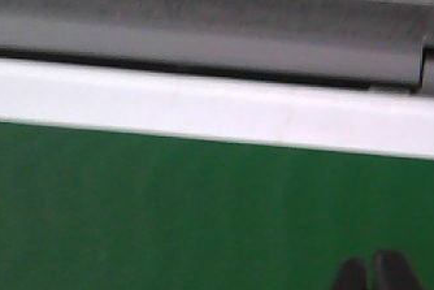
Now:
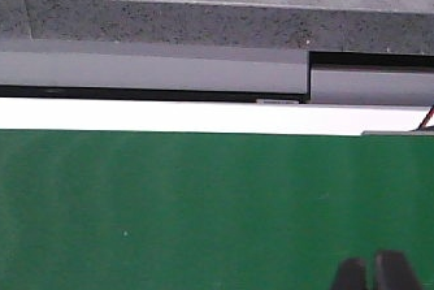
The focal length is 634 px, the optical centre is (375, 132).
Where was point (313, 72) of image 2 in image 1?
[427, 63]
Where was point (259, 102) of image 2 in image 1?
[371, 89]
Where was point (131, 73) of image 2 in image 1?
[255, 54]
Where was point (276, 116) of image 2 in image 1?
[388, 106]
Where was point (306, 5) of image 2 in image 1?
[425, 1]
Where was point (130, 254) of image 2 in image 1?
[258, 275]
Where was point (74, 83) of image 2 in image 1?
[203, 59]
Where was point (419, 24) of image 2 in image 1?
out of view
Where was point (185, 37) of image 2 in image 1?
[306, 26]
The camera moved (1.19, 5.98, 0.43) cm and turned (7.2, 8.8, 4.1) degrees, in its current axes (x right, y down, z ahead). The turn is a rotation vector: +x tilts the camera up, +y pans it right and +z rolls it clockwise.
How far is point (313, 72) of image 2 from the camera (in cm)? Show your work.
Same point in image 1: (427, 63)
Lens distortion: small
Corrected for the turn = (427, 63) rotated by (-7.2, -8.8, -4.1) degrees = (327, 143)
Shift in y = 143 - 72 = 71 px
Pixels from centre = 143 - 132 = 11 px
Depth = (focal length * move down - pixels from centre * move ahead) / shift = (634 * 5.98 - 11 * 0.43) / 71 = (3791.32 - 4.73) / 71 = 3786.59 / 71 = 53.3 cm
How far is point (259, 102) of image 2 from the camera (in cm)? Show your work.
Same point in image 1: (371, 89)
Lens distortion: small
Corrected for the turn = (371, 89) rotated by (-7.2, -8.8, -4.1) degrees = (272, 173)
Shift in y = 173 - 102 = 71 px
Pixels from centre = 173 - 132 = 41 px
Depth = (focal length * move down - pixels from centre * move ahead) / shift = (634 * 5.98 - 41 * 0.43) / 71 = (3791.32 - 17.63) / 71 = 3773.69 / 71 = 53.2 cm
